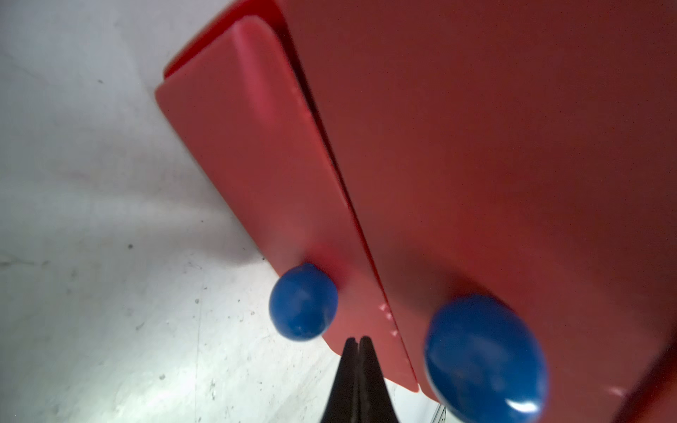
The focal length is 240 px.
which is deeper the spot at (329, 180) or the bottom knob seen at (303, 301)
bottom knob seen at (303, 301)
The spot at (346, 182) — depth (millimeters)?
67
Which one's nearer, the spot at (608, 362) or the spot at (172, 28)?
spot at (608, 362)
Measure the straight-line distance from the spot at (346, 182) to the bottom knob seen at (303, 301). Measure in millimeters.
55
Can you tell me whether the spot at (77, 217) or the spot at (242, 394) is closer to the camera?
spot at (77, 217)
